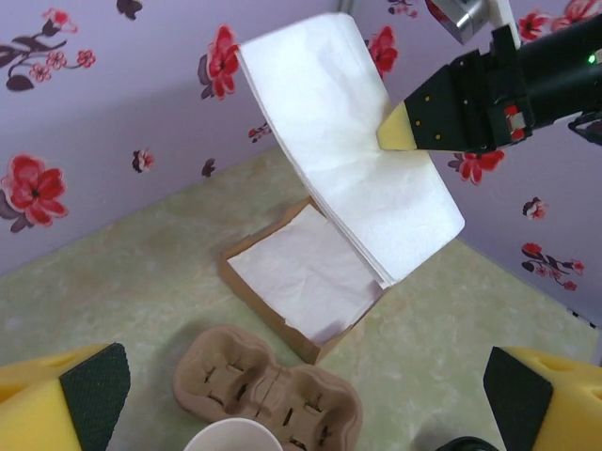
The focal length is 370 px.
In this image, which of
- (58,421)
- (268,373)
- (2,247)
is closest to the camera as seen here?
(58,421)

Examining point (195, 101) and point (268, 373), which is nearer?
point (268, 373)

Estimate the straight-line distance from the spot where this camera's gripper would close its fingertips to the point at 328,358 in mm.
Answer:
446

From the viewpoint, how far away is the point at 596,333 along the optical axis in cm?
61.6

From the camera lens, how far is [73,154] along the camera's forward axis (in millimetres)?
501

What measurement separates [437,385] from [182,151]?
0.548 m

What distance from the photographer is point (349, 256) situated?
2.016ft

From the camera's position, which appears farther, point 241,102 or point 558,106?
point 241,102

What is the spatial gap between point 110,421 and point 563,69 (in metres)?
0.274

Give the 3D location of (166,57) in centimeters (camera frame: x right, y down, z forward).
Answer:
(-19.2, -23.8, 52.2)

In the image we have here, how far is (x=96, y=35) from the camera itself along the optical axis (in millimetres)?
438

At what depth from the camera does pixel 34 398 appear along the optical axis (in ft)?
0.209

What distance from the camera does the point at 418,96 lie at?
25.6cm

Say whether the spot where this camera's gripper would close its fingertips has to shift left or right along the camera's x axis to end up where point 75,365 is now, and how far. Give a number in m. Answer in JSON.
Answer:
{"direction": "left", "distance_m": 0.048}

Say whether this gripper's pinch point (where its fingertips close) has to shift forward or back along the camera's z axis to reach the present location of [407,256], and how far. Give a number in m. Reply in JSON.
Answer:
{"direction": "forward", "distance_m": 0.155}

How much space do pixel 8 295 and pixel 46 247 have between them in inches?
3.21

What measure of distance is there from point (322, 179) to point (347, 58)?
0.096 metres

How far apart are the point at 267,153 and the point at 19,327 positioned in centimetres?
53.5

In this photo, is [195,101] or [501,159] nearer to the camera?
[195,101]

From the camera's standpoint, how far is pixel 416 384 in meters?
0.505

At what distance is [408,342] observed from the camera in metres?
0.549

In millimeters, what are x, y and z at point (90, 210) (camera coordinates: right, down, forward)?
(-328, -22, 572)

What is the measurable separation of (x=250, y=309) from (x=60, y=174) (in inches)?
12.77

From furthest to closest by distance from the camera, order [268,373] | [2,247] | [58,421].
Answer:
[2,247] > [268,373] > [58,421]

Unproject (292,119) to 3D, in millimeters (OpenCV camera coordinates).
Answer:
(-7, -76, 268)

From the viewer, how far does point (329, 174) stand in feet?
0.881

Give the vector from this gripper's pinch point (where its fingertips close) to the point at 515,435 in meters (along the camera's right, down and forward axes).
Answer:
(0.046, 0.017, -0.015)
